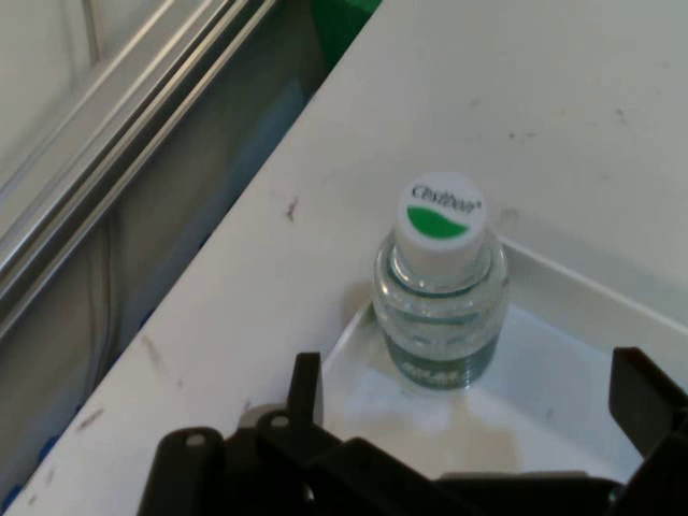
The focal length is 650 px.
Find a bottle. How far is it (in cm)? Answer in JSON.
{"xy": [441, 278], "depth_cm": 23.2}
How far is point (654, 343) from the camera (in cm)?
32.9
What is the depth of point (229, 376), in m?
0.405
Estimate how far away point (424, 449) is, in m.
0.368
